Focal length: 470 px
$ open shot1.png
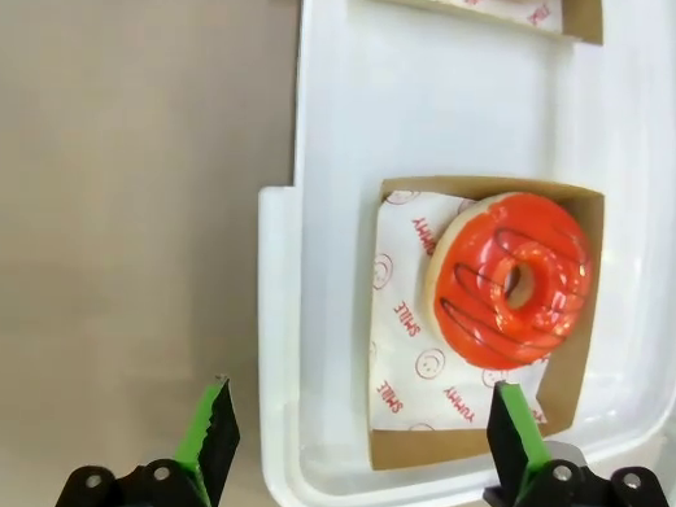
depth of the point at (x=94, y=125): 20.1 centimetres
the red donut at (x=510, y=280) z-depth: 23.0 centimetres
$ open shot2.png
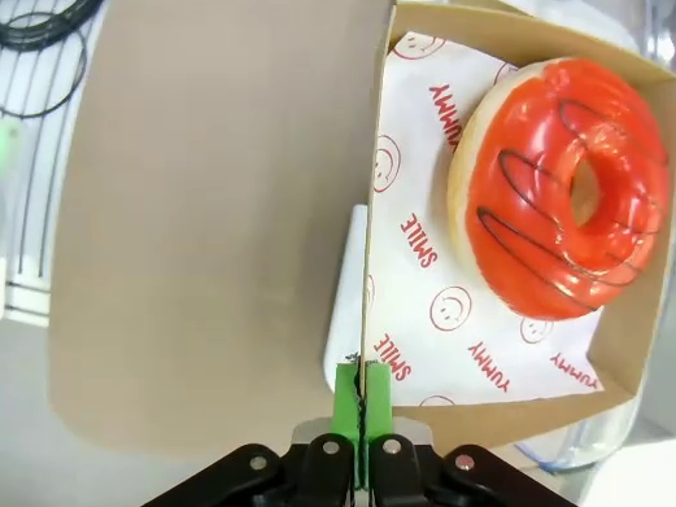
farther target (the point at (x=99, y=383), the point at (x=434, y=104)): The point at (x=99, y=383)
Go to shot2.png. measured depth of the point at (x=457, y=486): 9.4 centimetres
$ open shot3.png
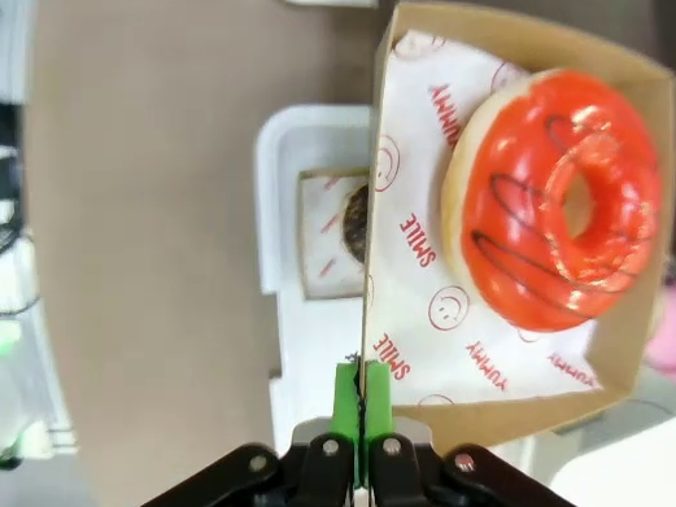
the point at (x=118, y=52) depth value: 41.1 centimetres
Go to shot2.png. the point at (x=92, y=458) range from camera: 106.5 centimetres
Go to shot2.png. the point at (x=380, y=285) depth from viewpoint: 18.8 centimetres
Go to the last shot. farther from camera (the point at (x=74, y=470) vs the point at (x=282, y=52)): The point at (x=74, y=470)
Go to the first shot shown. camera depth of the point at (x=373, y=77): 22.3 centimetres
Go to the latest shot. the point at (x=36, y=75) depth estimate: 39.5 centimetres
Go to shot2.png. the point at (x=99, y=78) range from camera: 35.2 centimetres
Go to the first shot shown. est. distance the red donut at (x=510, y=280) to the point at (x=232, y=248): 14.0 centimetres
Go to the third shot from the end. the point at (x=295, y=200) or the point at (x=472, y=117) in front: The point at (x=295, y=200)
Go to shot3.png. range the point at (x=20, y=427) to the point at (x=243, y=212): 50.9 centimetres
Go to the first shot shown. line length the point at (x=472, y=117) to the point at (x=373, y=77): 5.8 centimetres
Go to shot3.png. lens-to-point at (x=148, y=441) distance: 50.8 centimetres
